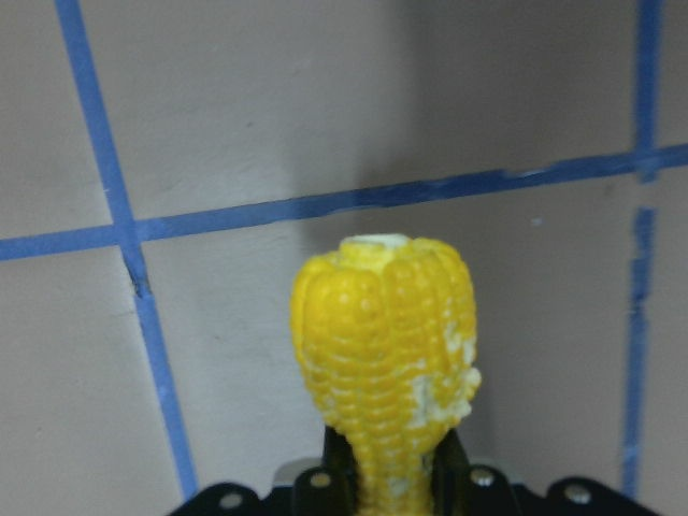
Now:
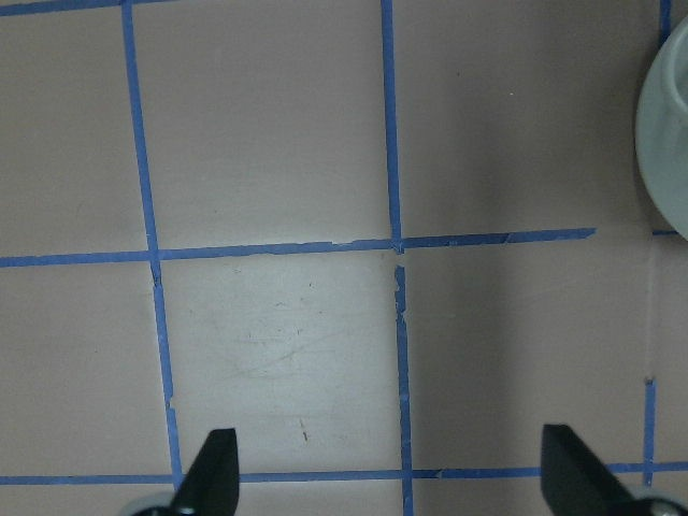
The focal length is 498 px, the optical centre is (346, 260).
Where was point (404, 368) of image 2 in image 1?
[640, 401]
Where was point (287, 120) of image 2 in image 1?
out of view
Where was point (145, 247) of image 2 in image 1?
[107, 219]
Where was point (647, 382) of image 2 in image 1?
out of view
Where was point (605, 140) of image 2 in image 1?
out of view
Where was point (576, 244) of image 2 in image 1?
out of view
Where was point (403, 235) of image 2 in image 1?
[659, 144]
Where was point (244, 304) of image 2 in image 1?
hidden
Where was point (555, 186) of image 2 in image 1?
out of view
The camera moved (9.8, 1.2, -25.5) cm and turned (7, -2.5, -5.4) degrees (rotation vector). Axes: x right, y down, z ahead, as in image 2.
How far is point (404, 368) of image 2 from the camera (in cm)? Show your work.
Same point in image 1: (640, 401)
Lens distortion: small
Without the rotation = (640, 401) rotated by (-7, 2.5, 5.4) degrees = (666, 505)
Parallax in x = 666 − 404 = 262 px
Pixels from centre = 666 − 346 = 320 px
Depth = (focal length × move right − pixels from centre × move ahead) ÷ parallax = (498 × 9.8 − 320 × (-25.5)) ÷ 262 = (4880.4 − (-8160)) ÷ 262 = 13040.4 ÷ 262 = 49.8 cm
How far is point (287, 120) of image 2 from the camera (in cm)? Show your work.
Same point in image 1: out of view, so can't triangulate
Depth by eye ≈ 46.6 cm
